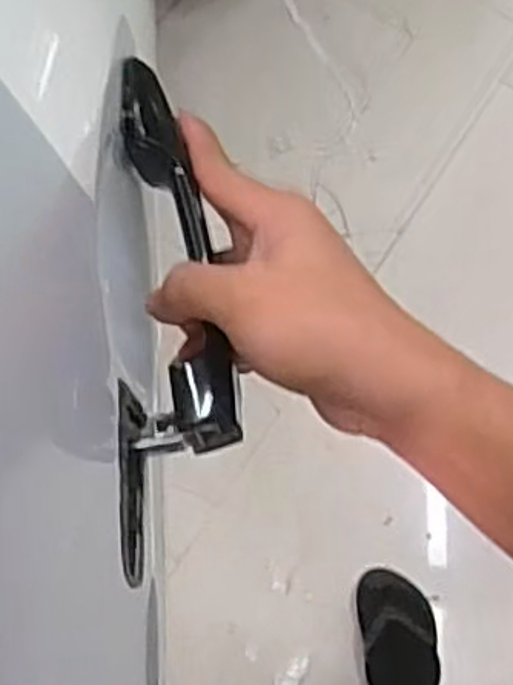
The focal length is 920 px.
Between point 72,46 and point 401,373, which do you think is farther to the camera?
point 72,46

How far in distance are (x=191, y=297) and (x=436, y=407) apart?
0.341 feet

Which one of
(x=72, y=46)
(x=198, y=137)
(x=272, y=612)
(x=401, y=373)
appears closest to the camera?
(x=401, y=373)

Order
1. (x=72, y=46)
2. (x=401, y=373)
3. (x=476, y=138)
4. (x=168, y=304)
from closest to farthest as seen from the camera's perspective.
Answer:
1. (x=401, y=373)
2. (x=168, y=304)
3. (x=72, y=46)
4. (x=476, y=138)

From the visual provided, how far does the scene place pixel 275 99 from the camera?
1.68 metres

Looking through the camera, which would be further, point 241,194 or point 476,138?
point 476,138

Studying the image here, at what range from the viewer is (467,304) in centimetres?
160.3

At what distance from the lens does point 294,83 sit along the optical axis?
1.69m

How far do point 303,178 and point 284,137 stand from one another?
3.35 inches

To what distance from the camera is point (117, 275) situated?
438 mm

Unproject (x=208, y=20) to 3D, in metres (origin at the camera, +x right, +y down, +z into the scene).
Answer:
(-0.093, -0.603, 1.708)

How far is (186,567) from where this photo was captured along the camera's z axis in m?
1.44

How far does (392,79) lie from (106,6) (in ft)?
3.85

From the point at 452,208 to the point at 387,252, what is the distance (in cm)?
13.1

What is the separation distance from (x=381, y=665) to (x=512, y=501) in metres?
1.11

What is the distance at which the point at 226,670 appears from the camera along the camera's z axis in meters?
1.40

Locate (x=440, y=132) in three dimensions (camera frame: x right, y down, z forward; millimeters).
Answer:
(317, -368, 1637)

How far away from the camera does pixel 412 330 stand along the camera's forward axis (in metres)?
0.36

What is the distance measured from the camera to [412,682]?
54.44 inches

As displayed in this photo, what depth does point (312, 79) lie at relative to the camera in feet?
5.56

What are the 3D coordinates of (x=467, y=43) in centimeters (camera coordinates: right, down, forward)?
(38.1, -54.6, 170.7)

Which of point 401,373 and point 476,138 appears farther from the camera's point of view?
point 476,138

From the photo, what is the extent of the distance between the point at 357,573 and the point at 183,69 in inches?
36.46
